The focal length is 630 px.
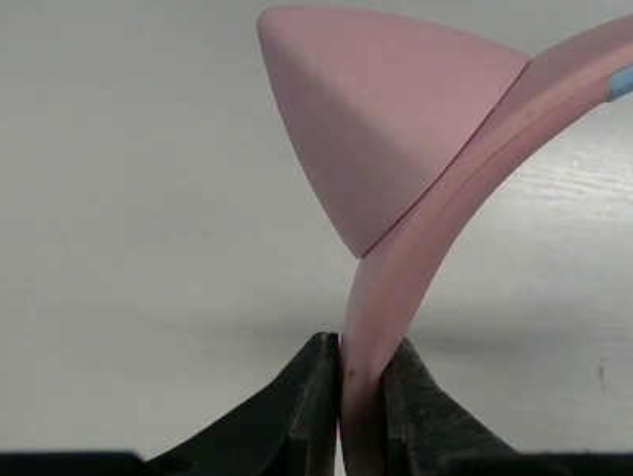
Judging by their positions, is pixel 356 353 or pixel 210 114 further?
pixel 210 114

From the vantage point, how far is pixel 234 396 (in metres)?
0.34

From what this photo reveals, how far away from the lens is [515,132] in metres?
0.11

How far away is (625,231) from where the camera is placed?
0.32m

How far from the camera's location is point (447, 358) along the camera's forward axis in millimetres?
324

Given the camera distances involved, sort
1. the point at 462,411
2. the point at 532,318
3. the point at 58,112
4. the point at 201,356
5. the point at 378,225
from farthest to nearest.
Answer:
the point at 58,112, the point at 201,356, the point at 532,318, the point at 378,225, the point at 462,411

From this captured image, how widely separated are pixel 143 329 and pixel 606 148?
0.27 m

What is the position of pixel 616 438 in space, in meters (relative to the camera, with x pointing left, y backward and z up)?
(-0.156, -0.305, -0.104)

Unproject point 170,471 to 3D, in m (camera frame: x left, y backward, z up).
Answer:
(0.016, -0.071, -0.027)

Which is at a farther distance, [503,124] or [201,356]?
[201,356]

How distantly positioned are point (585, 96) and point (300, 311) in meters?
0.25

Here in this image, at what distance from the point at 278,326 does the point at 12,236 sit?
0.16 metres

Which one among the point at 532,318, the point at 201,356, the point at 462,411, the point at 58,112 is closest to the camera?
the point at 462,411

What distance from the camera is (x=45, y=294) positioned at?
361mm

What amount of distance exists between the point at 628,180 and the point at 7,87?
13.79 inches

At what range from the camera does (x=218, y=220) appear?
352 mm

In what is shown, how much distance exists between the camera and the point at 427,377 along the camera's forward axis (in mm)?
110

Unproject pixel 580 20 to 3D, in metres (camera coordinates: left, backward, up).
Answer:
(-0.145, -0.336, 0.120)

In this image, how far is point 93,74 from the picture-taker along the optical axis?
37.4 cm

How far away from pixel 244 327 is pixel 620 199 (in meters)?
0.21

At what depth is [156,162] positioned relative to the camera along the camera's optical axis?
1.186 ft

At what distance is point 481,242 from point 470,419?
24.9 centimetres
